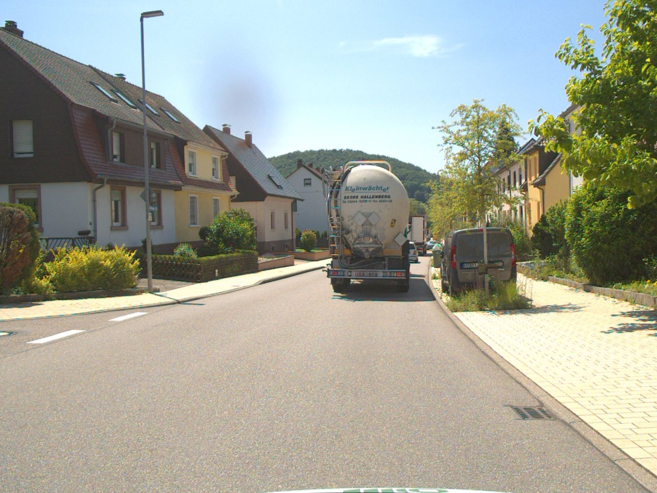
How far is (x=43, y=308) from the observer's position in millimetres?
15449

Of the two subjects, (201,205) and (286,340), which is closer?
(286,340)

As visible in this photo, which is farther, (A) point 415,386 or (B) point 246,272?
(B) point 246,272

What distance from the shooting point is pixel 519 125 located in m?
15.2

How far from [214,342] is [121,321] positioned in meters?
3.70

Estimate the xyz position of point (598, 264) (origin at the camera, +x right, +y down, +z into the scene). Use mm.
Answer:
(7210, 460, 17431)

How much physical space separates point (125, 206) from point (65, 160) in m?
3.60

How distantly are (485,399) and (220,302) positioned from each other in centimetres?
1202

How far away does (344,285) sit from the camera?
21.7 m

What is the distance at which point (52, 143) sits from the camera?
87.0 ft

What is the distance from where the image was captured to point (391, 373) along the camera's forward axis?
26.5ft

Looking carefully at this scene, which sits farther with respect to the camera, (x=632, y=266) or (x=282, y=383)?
(x=632, y=266)

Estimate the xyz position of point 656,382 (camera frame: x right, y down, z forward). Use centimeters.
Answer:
(348, 138, 688)

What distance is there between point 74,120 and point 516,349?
21623mm

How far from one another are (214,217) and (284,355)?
31878 millimetres

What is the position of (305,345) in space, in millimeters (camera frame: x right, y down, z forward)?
(-349, 1452, 10279)

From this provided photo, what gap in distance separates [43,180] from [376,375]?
22.5 m

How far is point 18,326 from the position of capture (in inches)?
499

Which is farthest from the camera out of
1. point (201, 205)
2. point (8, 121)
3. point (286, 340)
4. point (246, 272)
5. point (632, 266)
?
point (201, 205)

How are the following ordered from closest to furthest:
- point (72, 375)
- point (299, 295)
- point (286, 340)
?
point (72, 375) < point (286, 340) < point (299, 295)

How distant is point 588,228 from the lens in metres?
17.1

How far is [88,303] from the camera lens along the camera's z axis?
55.6 feet

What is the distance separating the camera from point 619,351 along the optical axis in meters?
8.89
